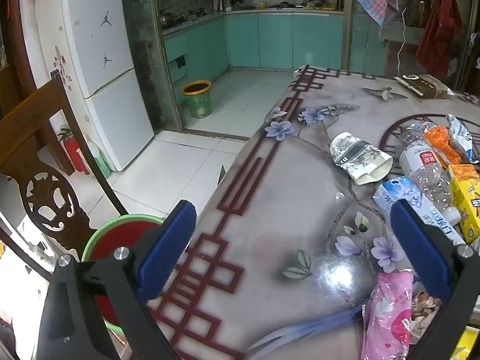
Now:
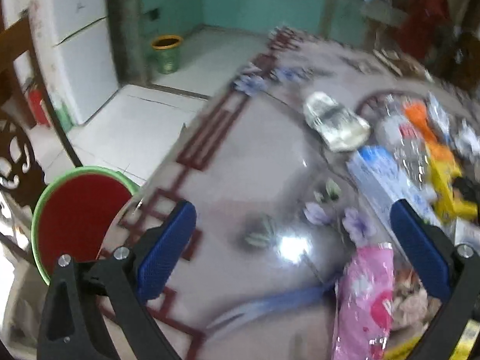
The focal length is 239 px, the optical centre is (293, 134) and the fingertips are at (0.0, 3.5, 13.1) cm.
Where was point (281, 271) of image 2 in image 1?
[315, 299]
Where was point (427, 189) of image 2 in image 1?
[450, 210]
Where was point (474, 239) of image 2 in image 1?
out of view
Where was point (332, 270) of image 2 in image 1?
[362, 295]
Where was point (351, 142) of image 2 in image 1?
[376, 175]
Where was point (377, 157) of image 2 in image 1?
[400, 187]
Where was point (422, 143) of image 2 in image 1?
[444, 165]
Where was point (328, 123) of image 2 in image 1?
[353, 159]
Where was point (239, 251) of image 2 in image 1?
[276, 284]
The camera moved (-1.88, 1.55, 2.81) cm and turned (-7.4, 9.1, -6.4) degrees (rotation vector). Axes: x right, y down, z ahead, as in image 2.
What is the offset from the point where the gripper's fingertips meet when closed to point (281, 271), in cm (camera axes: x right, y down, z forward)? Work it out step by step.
Match in image 1: (315, 299)
Lens distortion: too large to triangulate
Depth by eye ~ 20.4 cm
Right of the camera ~ -1.2 cm
Down from the camera ~ 13.4 cm
Offset = (right, down, depth) - fingertips = (-1.2, 13.4, 20.4) - (0.0, 3.5, 13.1) = (-1.2, 9.9, 7.3) cm
Between the fingers? no
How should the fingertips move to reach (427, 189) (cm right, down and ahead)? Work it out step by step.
Match in image 1: (450, 210)
Lens distortion: too large to triangulate
Depth by eye ~ 26.3 cm
Right of the camera ~ 17.0 cm
Down from the camera ~ 7.1 cm
Offset = (right, down, depth) - fingertips = (17.0, 7.1, 26.3) - (0.0, 3.5, 13.1) = (17.0, 3.6, 13.2) cm
Between the fingers? no
